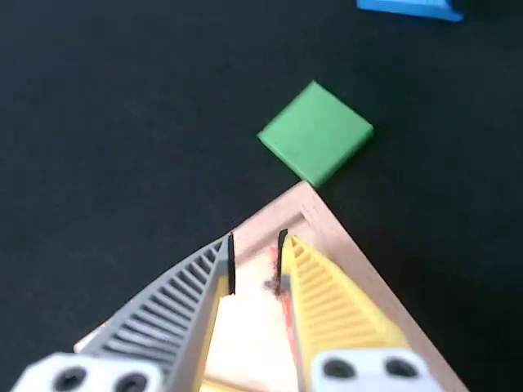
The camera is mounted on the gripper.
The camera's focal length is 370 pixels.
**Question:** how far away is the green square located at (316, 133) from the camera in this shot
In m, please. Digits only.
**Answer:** 0.157

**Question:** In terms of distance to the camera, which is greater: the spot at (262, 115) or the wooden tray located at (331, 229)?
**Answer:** spot at (262, 115)

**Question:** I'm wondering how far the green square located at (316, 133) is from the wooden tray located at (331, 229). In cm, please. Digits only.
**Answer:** 4.1

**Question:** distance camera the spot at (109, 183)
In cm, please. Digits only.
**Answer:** 18.0

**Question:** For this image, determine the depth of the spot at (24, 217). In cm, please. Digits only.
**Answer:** 18.7

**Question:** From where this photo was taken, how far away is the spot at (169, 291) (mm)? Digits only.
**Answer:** 99

